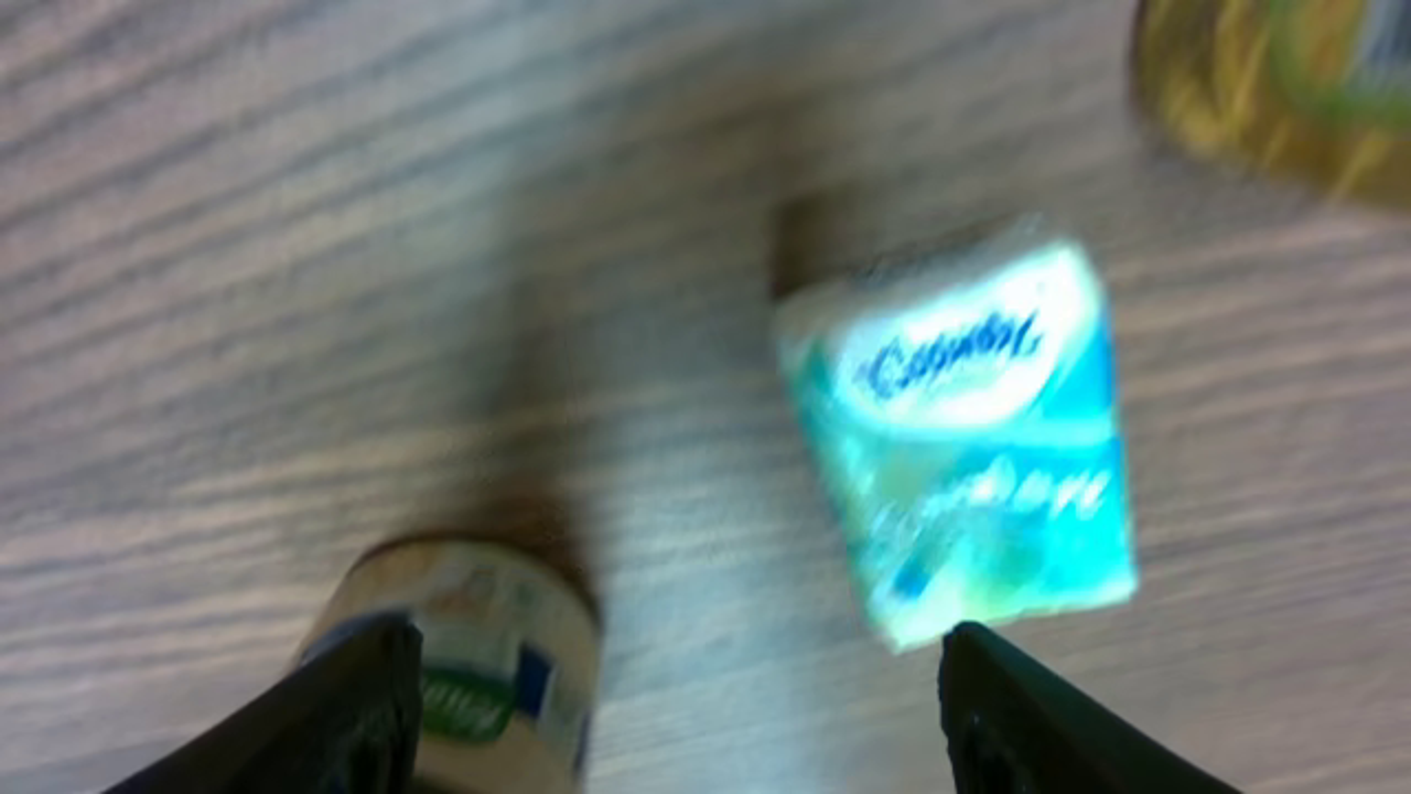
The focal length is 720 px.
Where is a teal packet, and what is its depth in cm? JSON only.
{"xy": [949, 349], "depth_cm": 11.6}
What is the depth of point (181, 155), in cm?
12.7
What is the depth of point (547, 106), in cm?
12.5
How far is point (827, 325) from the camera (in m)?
0.120
